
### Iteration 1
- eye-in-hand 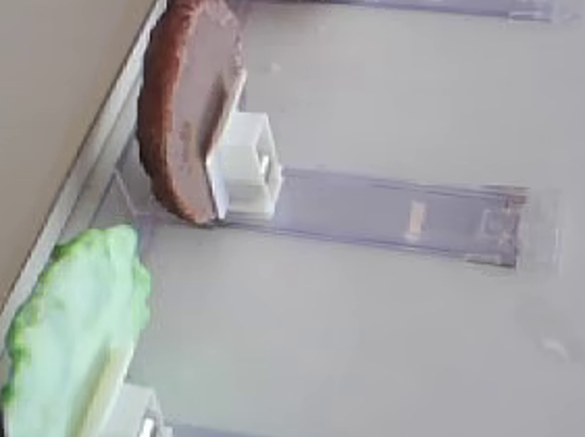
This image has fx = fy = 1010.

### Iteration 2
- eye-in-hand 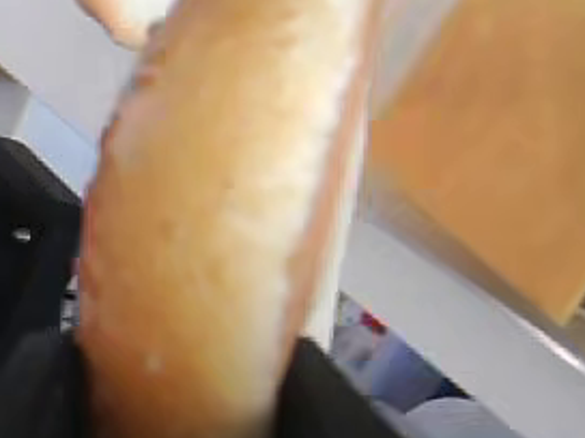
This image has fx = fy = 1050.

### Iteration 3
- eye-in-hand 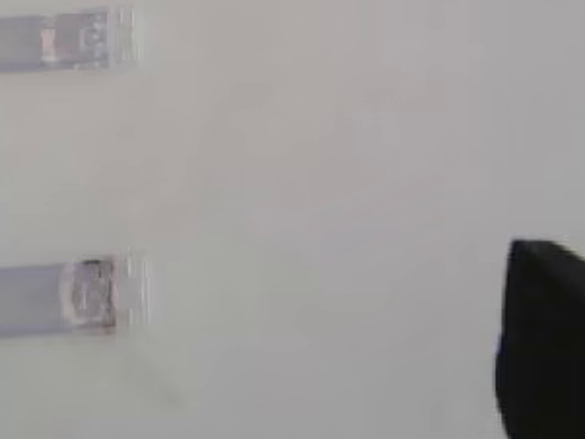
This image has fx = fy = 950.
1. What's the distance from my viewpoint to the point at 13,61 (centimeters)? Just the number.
51.2
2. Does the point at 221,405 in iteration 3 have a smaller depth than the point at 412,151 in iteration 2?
no
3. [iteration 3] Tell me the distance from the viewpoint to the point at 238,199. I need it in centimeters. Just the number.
49.6
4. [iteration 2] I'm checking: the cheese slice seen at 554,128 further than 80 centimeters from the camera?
no
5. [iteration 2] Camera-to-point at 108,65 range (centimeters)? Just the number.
53.3
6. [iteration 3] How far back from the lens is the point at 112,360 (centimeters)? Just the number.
46.3
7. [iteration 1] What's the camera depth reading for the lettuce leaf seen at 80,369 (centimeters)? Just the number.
30.4
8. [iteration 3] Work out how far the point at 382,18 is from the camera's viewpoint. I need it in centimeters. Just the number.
54.0
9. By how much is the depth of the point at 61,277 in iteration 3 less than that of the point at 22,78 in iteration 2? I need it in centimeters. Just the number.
10.5
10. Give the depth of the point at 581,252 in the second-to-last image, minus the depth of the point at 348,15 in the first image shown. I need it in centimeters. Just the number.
-18.4
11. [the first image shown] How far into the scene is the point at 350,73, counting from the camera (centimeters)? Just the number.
47.5
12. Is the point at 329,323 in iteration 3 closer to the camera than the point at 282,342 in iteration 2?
no
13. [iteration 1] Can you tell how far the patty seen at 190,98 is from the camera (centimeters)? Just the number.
37.0
